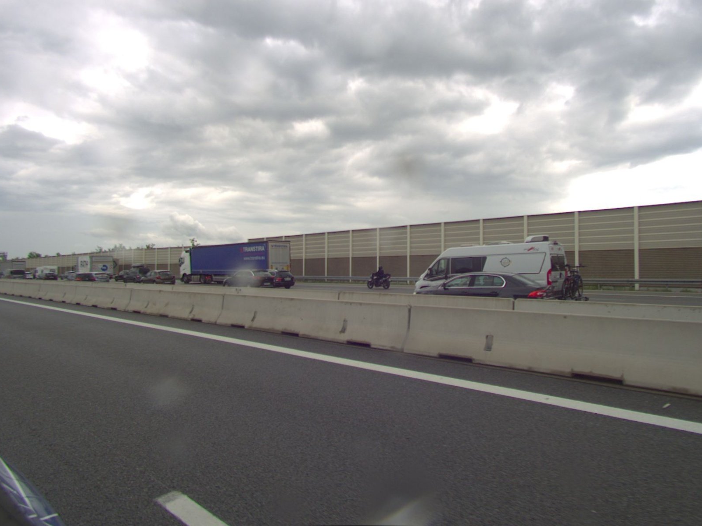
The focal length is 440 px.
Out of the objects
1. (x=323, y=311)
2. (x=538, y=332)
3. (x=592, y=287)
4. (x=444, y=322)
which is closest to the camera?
(x=538, y=332)

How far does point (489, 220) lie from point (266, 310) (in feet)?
106

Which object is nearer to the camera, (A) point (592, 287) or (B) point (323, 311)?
(B) point (323, 311)

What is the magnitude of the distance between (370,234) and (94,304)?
3320 cm

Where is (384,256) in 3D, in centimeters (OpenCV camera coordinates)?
(361, -68, 4679)

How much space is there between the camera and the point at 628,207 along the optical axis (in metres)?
31.4

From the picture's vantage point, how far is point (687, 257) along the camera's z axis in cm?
2881

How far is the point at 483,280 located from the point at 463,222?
26675 millimetres

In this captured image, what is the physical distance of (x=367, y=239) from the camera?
4840 centimetres

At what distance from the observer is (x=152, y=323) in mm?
12534

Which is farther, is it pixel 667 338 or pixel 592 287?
pixel 592 287

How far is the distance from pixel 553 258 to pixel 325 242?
38624 mm

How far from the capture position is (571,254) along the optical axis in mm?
16242

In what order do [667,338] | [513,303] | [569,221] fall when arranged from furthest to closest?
[569,221] → [513,303] → [667,338]

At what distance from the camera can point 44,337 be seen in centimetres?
1022

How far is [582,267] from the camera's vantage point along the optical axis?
15.6 metres

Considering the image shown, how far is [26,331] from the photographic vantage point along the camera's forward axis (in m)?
11.3

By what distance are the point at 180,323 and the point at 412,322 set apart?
25.0ft

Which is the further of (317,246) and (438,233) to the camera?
(317,246)

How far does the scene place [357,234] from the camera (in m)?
49.4

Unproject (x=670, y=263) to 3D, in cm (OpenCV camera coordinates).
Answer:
(2189, 2, 2950)

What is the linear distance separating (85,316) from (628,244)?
110 ft

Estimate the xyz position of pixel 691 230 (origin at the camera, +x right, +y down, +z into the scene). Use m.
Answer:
(22.81, -2.12, 28.81)
